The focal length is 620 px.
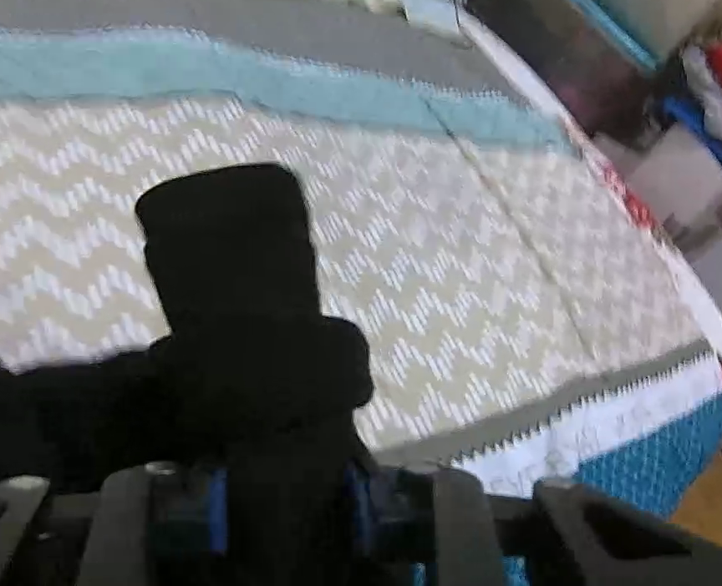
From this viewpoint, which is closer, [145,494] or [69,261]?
[145,494]

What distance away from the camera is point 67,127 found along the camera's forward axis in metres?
0.353

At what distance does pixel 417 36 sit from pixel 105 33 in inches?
16.99

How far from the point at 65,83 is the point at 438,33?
54.7 centimetres

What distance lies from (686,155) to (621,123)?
0.466 feet

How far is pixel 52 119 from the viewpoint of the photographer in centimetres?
35.1

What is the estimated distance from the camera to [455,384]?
373mm

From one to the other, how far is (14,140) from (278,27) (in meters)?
0.323

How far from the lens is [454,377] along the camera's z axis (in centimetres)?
37.7

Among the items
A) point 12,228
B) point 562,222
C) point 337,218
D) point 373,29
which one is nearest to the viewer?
point 12,228

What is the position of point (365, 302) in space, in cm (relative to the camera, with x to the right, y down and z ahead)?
(0.3, 0.6, 37.9)

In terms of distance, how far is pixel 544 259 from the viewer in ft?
1.733

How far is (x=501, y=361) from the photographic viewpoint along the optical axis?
41.0cm

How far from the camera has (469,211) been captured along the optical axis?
51.9cm

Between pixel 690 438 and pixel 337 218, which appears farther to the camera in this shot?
pixel 690 438

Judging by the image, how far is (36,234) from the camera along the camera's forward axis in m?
0.297

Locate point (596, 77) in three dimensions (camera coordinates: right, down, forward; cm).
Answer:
(37.5, -33.4, 88.4)

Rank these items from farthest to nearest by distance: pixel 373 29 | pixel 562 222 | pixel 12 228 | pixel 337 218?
pixel 373 29
pixel 562 222
pixel 337 218
pixel 12 228

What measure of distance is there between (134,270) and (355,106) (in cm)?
29.8

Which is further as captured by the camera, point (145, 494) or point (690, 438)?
point (690, 438)

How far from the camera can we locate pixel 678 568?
68 mm

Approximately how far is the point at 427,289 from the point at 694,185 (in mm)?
620

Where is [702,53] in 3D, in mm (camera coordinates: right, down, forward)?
(512, -348, 767)
